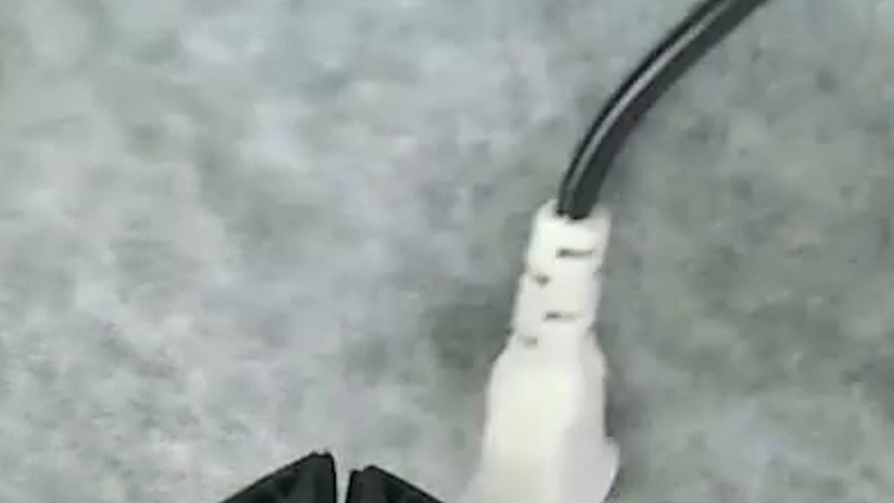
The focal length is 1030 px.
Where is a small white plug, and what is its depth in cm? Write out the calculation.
Position in the image: (549, 458)
Opposite edges: (493, 375), (604, 400)
Span in pixels = √((604 - 493)² + (400 - 375)²) = 114 px
True span ≈ 1.4 cm
Depth = focal length × true span / span in pixels = 1030 × 1.4 / 114 = 12.6 cm
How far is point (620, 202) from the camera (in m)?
0.112
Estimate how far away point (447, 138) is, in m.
0.111
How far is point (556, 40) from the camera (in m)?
0.102
